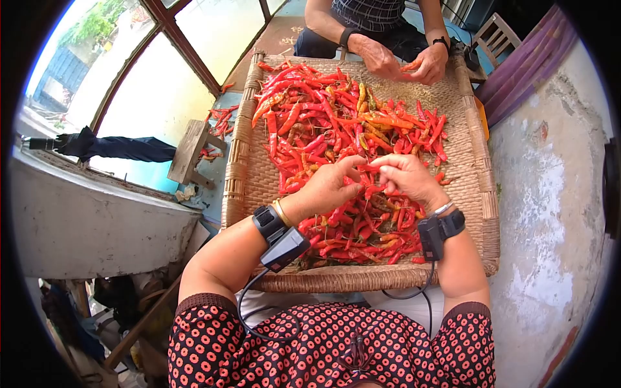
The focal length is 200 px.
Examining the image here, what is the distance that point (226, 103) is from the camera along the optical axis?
3.074 ft

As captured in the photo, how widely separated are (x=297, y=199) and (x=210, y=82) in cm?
96.0

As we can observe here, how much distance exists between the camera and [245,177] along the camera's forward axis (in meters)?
0.38

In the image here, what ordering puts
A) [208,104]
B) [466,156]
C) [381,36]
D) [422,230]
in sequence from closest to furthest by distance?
[422,230], [466,156], [381,36], [208,104]

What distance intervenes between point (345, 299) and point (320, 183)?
602 mm

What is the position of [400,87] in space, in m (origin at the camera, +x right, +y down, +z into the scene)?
(0.243, -0.288, 0.476)

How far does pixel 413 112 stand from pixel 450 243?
14.50 inches

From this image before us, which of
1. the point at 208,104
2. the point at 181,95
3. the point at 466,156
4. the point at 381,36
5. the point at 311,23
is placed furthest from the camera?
the point at 208,104

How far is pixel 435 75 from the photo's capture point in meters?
0.36

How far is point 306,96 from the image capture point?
423 mm

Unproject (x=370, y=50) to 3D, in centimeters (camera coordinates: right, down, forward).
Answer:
(13.4, -33.2, 38.2)

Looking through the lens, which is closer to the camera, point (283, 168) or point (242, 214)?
point (242, 214)

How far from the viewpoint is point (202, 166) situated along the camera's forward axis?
2.901 feet

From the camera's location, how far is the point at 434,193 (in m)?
0.26

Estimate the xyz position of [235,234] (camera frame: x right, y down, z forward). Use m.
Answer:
(-0.113, 0.065, 0.261)

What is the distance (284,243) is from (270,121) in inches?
10.92

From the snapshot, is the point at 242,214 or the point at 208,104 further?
the point at 208,104

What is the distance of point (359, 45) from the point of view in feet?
1.28

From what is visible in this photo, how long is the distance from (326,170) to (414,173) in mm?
137

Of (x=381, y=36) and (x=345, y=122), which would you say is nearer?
(x=345, y=122)

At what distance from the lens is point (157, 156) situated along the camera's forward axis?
61.5 centimetres

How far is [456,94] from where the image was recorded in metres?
0.41

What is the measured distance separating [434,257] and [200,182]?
34.81 inches
